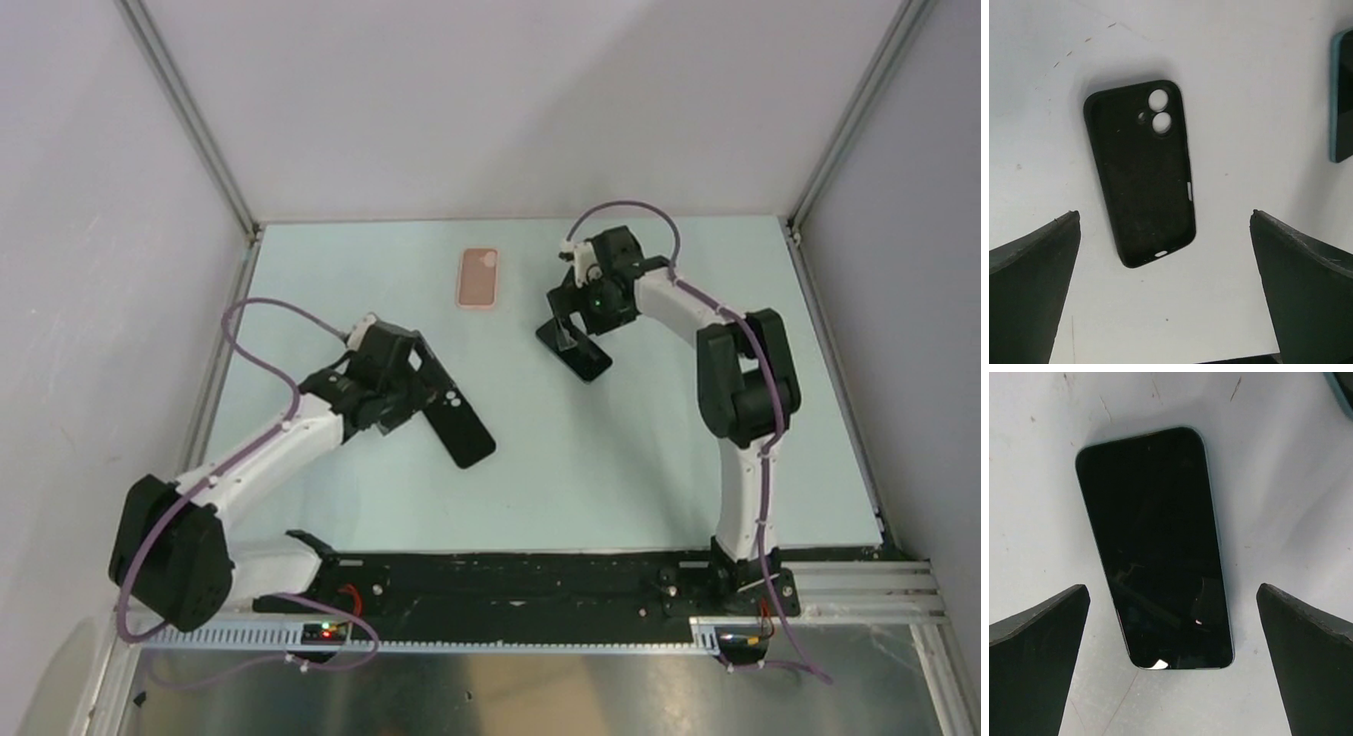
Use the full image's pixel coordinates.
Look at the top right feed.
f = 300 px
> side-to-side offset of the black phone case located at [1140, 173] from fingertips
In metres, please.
Should be 0.02 m left.
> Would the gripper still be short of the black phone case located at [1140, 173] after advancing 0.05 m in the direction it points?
Yes
